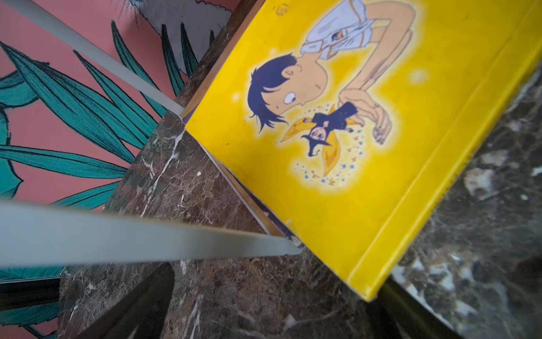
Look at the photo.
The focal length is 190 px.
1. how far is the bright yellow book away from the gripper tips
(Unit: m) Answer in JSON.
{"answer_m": 0.091}
